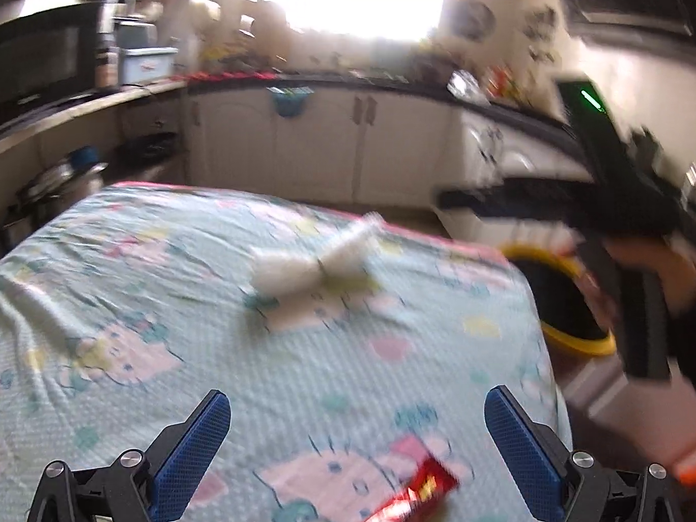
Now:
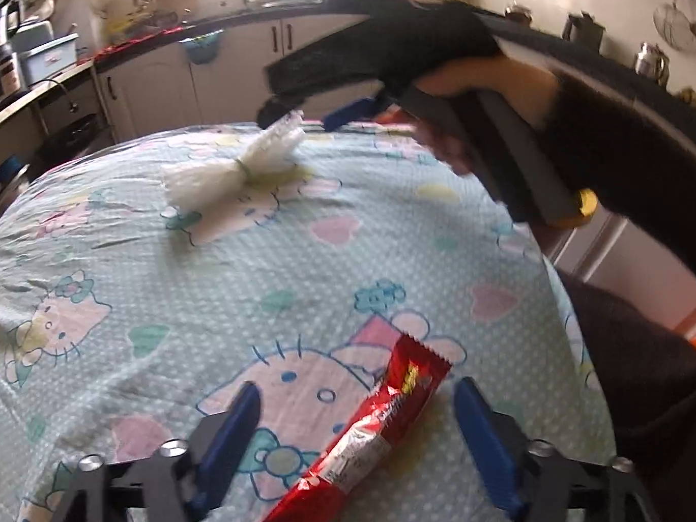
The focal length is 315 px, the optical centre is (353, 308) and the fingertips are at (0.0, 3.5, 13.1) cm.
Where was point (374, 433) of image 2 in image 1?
out of view
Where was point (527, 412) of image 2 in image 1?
out of view
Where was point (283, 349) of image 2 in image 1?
[333, 444]
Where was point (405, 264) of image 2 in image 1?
[441, 391]
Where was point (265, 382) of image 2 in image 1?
[314, 467]
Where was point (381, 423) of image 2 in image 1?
[398, 516]
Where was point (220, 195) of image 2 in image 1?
[298, 288]
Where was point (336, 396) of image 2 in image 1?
[368, 489]
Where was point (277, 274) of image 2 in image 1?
[336, 378]
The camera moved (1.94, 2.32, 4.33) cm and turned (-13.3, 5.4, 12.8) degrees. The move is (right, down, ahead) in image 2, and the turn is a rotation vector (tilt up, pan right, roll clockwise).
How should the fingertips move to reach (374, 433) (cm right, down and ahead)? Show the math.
Match in image 1: out of view, so can't triangulate
Depth by eye ≈ 11.5 cm
Right of the camera ≈ 0.8 cm
Down from the camera ≈ 4.8 cm
From the fingertips = (right, down, depth) - fingertips = (0.8, 4.8, 11.5) - (0.0, 3.5, 13.1) = (0.8, 1.3, -1.6) cm
Would closing now pinch that exact spot? yes
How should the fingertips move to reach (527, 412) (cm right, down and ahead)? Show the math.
Match in image 1: out of view, so can't triangulate
Depth by eye ≈ 13.4 cm
Right of the camera ≈ 8.7 cm
Down from the camera ≈ 5.2 cm
From the fingertips = (right, down, depth) - fingertips = (8.7, 5.2, 13.4) - (0.0, 3.5, 13.1) = (8.7, 1.7, 0.3) cm
Would closing now pinch that exact spot? no
